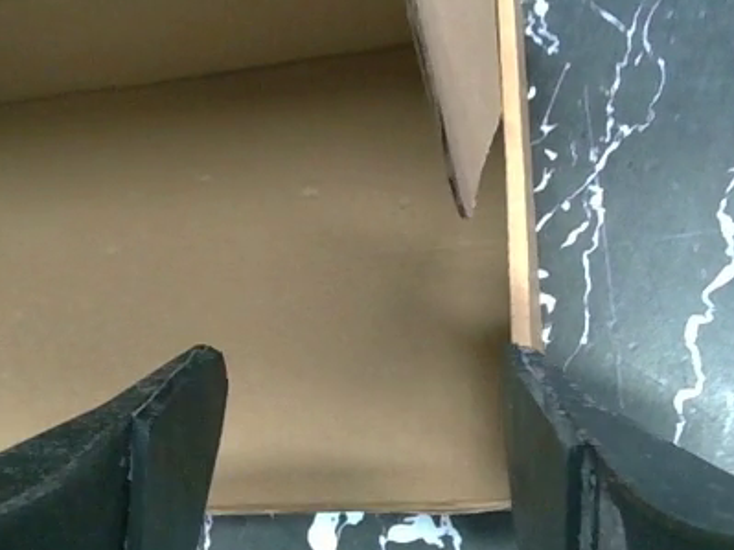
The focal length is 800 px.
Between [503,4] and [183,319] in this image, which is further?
[183,319]

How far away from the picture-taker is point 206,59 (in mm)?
313

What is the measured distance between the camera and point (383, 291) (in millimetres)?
279

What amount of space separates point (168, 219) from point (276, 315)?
62mm

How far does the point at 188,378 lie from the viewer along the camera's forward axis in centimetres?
12.6

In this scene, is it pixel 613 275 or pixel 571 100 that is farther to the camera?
pixel 571 100

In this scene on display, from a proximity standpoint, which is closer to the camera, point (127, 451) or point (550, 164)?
point (127, 451)

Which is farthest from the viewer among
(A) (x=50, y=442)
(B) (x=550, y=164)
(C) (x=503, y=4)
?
(B) (x=550, y=164)

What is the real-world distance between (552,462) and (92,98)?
11.54 inches

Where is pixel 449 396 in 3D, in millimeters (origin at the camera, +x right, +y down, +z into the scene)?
(28, 40, 264)

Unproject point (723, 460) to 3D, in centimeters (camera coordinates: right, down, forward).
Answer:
(10.8, 5.6, 23.7)

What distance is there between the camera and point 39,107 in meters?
0.346

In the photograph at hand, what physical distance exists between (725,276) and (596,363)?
50 millimetres

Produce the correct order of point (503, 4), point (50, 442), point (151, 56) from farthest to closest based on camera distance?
point (151, 56)
point (503, 4)
point (50, 442)

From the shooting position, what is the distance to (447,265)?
0.274 metres

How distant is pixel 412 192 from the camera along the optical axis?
285 millimetres

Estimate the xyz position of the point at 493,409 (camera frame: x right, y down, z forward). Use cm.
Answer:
(4.1, 4.3, 25.8)

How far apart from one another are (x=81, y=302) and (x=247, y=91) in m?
0.105

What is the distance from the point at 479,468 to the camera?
256 mm

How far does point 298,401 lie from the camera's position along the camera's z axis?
280mm

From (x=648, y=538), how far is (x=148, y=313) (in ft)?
0.860

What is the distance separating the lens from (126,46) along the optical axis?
30.4 centimetres

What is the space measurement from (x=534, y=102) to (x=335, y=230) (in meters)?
0.088
